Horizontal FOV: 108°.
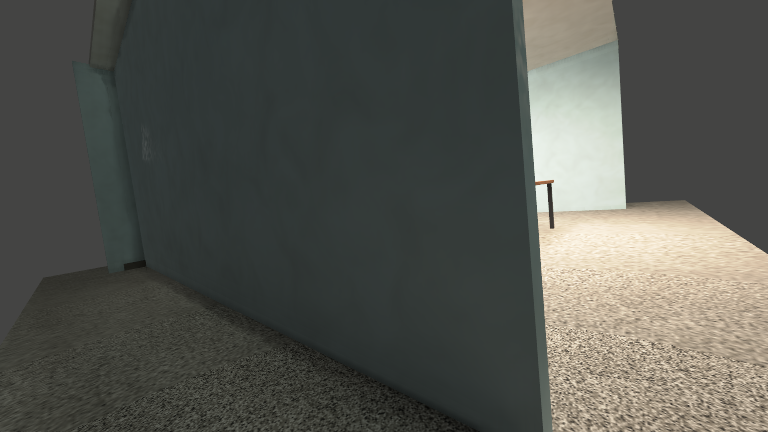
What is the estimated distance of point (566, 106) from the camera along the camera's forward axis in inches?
260.24

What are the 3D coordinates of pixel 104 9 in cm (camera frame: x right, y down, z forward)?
(-354.6, -262.0, 358.2)

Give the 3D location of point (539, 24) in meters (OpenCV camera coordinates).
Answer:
(2.751, -3.388, 4.995)

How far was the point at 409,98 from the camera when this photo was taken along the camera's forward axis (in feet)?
3.19

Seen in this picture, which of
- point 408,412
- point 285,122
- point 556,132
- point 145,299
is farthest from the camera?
point 556,132

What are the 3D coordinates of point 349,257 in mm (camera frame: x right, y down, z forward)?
(-158, 190, 1290)

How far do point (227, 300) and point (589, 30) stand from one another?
740.5cm

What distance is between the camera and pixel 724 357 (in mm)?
1176

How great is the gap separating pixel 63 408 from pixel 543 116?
27.869ft

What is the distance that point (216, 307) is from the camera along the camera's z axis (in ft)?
8.20

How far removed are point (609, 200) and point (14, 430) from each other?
8426 mm

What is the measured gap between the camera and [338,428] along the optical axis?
1.02 m

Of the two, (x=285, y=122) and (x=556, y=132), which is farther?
(x=556, y=132)

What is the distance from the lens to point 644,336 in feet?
4.54

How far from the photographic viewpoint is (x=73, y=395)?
4.595 feet

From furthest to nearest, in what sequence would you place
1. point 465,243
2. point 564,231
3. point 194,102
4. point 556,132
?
1. point 556,132
2. point 564,231
3. point 194,102
4. point 465,243

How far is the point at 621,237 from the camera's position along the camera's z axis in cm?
351.4

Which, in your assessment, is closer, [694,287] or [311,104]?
[311,104]

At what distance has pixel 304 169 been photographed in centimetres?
144.4

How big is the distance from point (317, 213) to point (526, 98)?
1013mm

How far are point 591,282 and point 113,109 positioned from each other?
7413mm

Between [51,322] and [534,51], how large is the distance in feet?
27.61

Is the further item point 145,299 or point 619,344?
point 145,299
